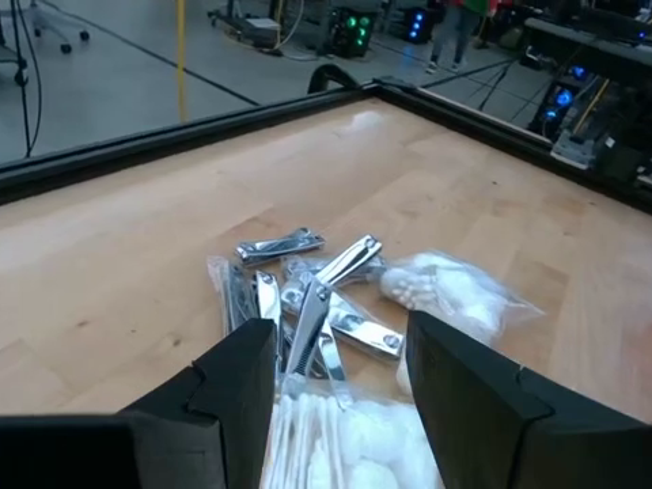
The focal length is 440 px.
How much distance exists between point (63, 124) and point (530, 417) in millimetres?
2484

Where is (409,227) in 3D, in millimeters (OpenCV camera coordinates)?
(74, -15, 404)

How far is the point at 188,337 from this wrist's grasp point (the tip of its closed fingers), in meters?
0.156

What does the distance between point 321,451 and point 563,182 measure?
553mm

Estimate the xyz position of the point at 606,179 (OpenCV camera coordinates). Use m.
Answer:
(0.370, -0.085, 0.603)

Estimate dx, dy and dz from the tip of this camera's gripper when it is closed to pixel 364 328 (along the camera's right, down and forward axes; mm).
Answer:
(20, 31, 161)

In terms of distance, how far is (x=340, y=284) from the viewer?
0.307 m

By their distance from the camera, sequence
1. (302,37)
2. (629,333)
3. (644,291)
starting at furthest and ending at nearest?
(302,37), (644,291), (629,333)

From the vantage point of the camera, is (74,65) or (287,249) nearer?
(287,249)

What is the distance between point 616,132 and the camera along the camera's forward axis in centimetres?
59.5

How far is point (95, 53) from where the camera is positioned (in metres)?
2.994

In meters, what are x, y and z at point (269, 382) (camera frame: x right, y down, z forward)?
(-0.012, 0.028, 0.089)

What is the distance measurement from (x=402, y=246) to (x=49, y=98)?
8.490 feet

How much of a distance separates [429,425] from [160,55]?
12.121ft

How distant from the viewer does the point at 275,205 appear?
1.236 ft

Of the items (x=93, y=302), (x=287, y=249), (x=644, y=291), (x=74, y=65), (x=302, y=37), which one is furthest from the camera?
(x=302, y=37)

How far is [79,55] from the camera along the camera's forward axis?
2896 mm

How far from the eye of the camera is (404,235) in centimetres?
38.9

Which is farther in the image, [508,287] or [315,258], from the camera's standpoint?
[508,287]

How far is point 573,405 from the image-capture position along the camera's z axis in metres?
0.064

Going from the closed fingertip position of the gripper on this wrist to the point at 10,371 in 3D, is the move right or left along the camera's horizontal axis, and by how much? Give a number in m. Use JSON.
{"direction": "left", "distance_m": 0.152}

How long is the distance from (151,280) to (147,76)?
3.025 m

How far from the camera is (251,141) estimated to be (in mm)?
471

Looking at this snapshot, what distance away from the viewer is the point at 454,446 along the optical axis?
0.265 ft

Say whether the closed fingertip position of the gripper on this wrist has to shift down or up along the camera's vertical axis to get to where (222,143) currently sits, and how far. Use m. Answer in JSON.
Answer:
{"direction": "up", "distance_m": 0.125}

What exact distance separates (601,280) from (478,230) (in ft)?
0.374

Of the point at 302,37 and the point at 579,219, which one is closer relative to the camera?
the point at 579,219
